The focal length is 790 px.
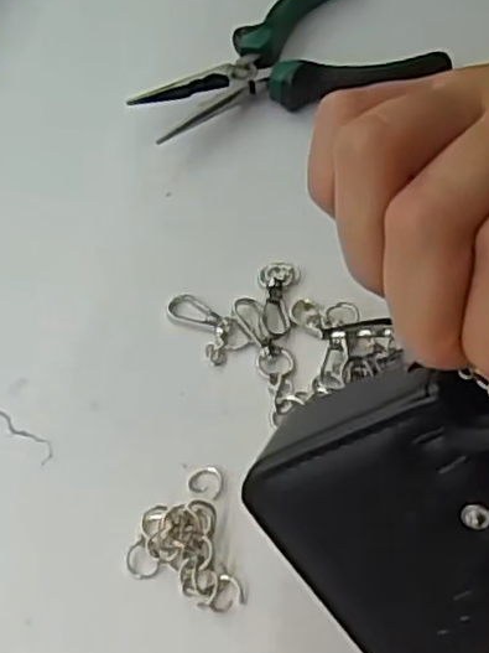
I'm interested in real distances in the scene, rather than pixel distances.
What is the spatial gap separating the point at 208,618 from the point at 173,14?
1.113 feet

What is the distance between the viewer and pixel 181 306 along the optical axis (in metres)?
0.338

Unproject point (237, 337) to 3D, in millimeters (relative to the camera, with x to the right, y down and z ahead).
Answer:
(-3, 4, 329)

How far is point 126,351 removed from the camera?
1.081ft

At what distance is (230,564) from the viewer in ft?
0.927

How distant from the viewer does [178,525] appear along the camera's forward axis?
28.3cm

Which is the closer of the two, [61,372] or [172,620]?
[172,620]

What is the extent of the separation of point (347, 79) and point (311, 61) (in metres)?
0.020

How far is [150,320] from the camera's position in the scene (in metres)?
0.337

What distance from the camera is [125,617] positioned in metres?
0.276

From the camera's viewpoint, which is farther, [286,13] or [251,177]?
[286,13]

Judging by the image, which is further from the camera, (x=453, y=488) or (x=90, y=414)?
(x=90, y=414)

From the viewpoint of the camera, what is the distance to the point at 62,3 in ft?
1.515

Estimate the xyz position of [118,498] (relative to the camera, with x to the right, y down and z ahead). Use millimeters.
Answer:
(-46, 63, 297)

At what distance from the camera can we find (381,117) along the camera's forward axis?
0.518 ft

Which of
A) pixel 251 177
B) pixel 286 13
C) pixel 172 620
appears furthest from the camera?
pixel 286 13

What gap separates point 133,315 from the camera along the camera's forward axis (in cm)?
33.9

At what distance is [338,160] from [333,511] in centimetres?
9.0

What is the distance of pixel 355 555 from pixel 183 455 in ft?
0.382

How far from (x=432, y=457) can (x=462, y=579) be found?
0.035 metres

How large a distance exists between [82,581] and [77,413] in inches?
2.56

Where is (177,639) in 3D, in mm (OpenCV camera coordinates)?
(-22, 104, 271)

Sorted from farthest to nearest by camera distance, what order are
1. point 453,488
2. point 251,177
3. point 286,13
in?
1. point 286,13
2. point 251,177
3. point 453,488
